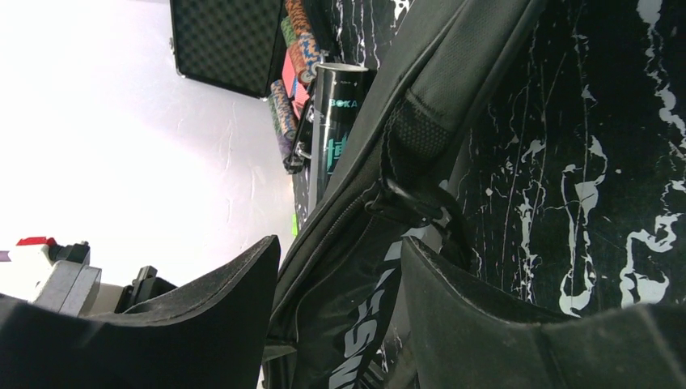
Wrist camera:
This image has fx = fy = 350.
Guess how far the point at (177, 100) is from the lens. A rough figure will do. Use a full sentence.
The camera is separated from the point at (177, 100) by 782 millimeters.
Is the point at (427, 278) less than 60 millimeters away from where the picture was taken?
No
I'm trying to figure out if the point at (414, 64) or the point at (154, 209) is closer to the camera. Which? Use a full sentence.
Of the point at (414, 64) and the point at (154, 209), the shallower in depth is the point at (414, 64).
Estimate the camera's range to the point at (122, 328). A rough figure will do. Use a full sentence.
Along the camera's viewing axis, the point at (122, 328) is 44 millimeters out.
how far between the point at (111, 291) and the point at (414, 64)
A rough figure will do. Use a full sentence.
The actual distance between the point at (111, 291) and the point at (414, 64) is close to 239 millimeters.
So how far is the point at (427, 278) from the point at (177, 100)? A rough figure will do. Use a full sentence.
The point at (427, 278) and the point at (177, 100) are 823 millimeters apart.
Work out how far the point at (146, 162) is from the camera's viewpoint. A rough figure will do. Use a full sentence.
The point at (146, 162) has a depth from the camera of 757 millimeters.
